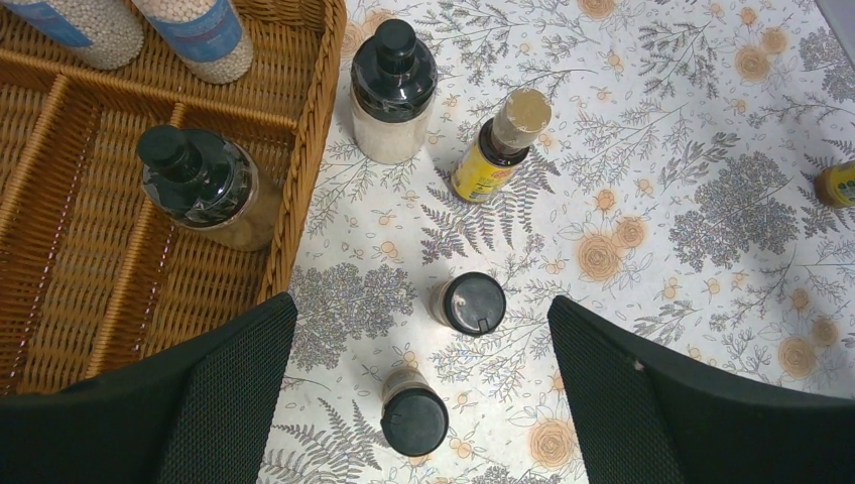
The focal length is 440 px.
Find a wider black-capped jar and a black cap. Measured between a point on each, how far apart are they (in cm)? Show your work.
Wider black-capped jar: pixel (393, 68), depth ≈ 27.0 cm
Black cap: pixel (413, 424), depth ≈ 26.2 cm
Offset across the image ≈ 21.9 cm
Depth offset = 27.0 - 26.2 = 0.8 cm
Distance = √(offset across the image² + depth offset²) = √(21.9² + 0.8²) = 21.9 cm
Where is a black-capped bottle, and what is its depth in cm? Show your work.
Position in the image: (206, 184)
Edges: (188, 228), (227, 139)
Size in pixels = √((227 - 188)² + (228 - 139)²) = 97 px
True size ≈ 5.9 cm
Distance from the camera = focal length · true size / size in pixels = 440 · 5.9 / 97 = 26.8 cm
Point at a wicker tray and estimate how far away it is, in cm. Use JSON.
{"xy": [120, 284], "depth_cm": 29.3}
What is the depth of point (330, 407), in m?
0.357
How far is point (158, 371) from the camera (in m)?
0.081
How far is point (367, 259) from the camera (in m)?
0.378
